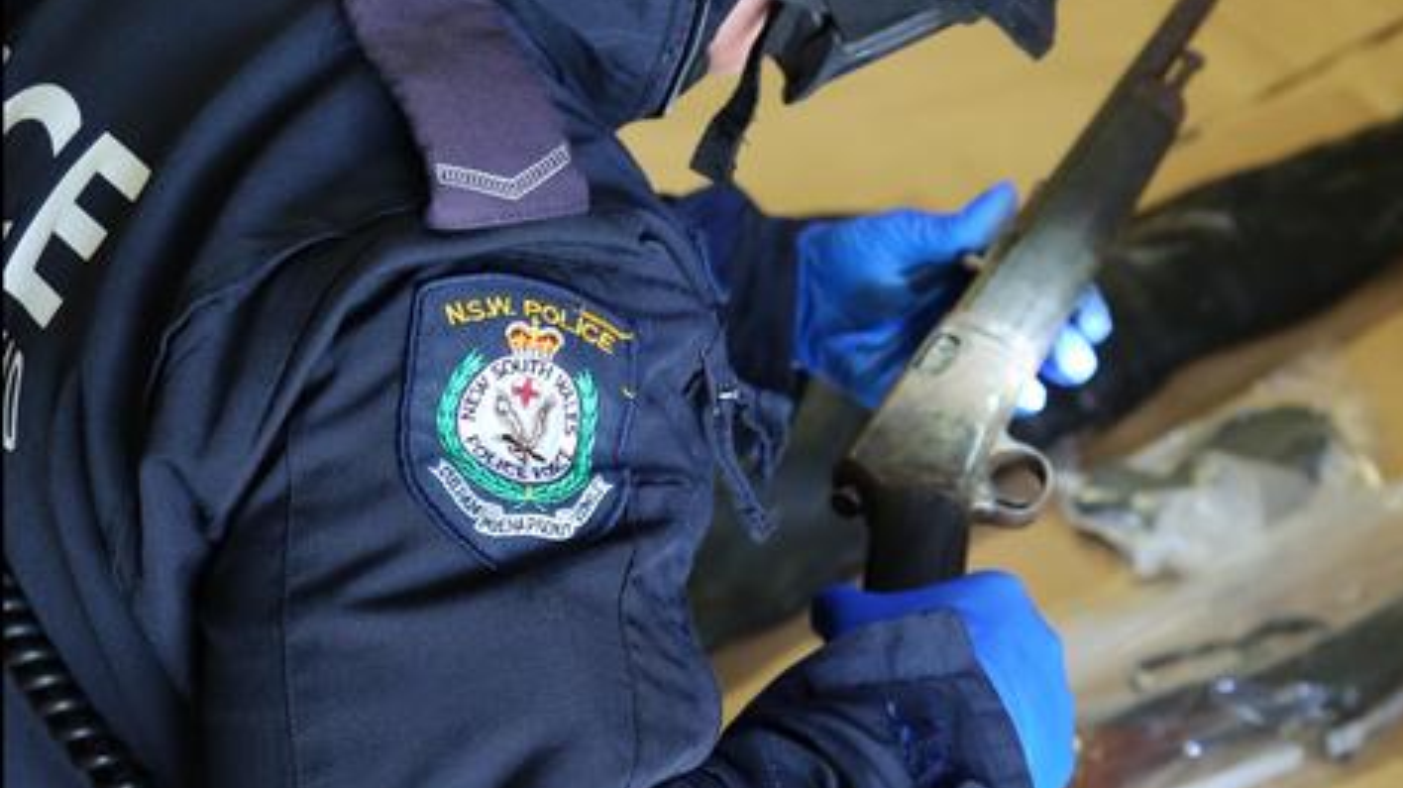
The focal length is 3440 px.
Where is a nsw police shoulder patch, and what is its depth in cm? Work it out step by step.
Location: (515, 411)
Endpoints: (503, 275), (524, 548)
Size in the image = √((524 − 503)² + (548 − 275)²) = 274 px
Physical size ≈ 12.2 cm
Depth = focal length × physical size ÷ size in the image = 3440 × 12.2 ÷ 274 = 153.2 cm
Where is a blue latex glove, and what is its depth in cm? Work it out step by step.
Location: (911, 295)
Endpoints: (801, 286), (1110, 316)
Size in the image = √((1110 − 801)² + (316 − 286)²) = 310 px
Physical size ≈ 19.0 cm
Depth = focal length × physical size ÷ size in the image = 3440 × 19.0 ÷ 310 = 210.8 cm
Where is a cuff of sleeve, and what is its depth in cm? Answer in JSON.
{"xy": [934, 706], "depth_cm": 174.7}
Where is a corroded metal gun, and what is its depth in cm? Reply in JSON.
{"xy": [1009, 337], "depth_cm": 194.8}
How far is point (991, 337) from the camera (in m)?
1.945
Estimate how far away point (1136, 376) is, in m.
2.348
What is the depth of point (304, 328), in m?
1.497
